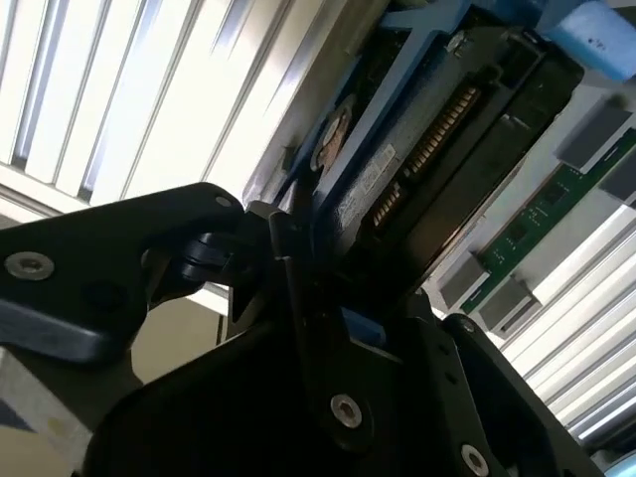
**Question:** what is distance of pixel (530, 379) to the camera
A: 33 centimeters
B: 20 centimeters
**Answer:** A: 33 centimeters

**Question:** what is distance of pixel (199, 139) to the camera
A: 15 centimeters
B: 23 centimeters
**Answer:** B: 23 centimeters

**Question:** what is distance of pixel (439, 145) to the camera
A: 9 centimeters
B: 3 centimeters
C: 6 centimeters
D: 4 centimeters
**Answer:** A: 9 centimeters

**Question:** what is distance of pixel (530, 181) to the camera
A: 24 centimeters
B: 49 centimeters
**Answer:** A: 24 centimeters

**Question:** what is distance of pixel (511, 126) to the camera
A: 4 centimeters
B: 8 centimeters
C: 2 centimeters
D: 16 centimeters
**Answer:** B: 8 centimeters

